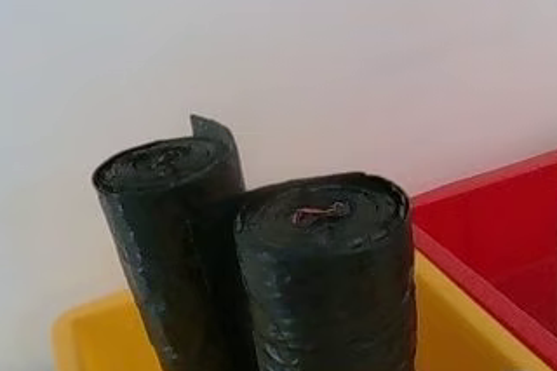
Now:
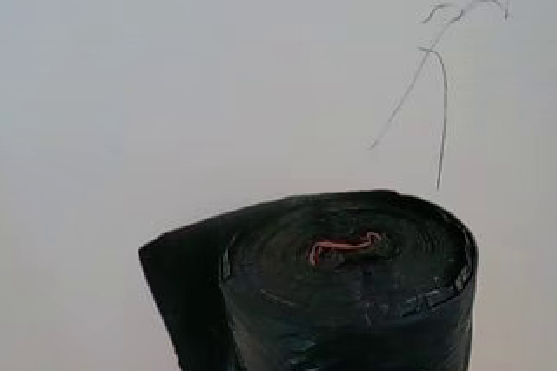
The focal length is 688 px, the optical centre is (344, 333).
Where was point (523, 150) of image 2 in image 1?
out of view
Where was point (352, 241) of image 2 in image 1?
moved
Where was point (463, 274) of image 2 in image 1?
on the gripper
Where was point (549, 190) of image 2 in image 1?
out of view
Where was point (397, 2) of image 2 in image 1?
out of view
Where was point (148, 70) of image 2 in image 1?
out of view
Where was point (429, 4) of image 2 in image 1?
out of view
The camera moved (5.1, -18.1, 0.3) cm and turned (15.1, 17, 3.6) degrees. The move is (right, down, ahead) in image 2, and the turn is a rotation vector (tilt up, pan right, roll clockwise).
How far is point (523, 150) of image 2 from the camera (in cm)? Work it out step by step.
Same point in image 1: out of view, so can't triangulate
Depth by eye ≈ 63.0 cm
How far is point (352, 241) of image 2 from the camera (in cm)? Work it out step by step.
Same point in image 1: it moved, so can't triangulate
Depth by eye ≈ 14.0 cm
